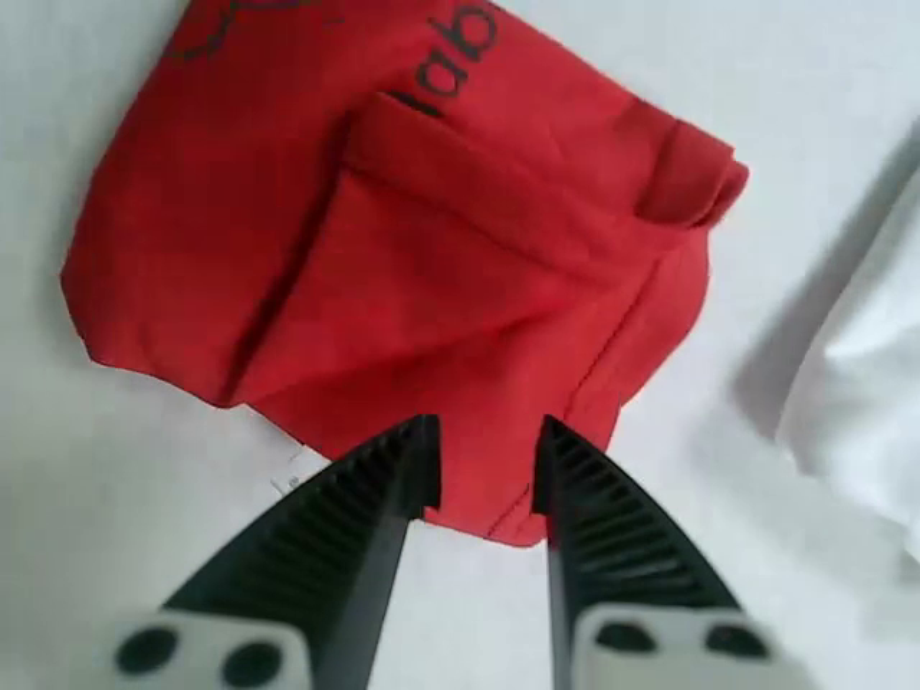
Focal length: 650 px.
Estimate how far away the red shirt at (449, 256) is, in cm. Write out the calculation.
True size ≈ 17.3 cm
Edges: (133, 105), (664, 360)
Size in pixels = √((664 - 133)² + (360 - 105)²) = 589 px
Distance = focal length · true size / size in pixels = 650 · 17.3 / 589 = 19.1 cm
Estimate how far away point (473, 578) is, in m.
0.215
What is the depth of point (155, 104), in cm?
17.9
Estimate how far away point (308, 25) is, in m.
0.176
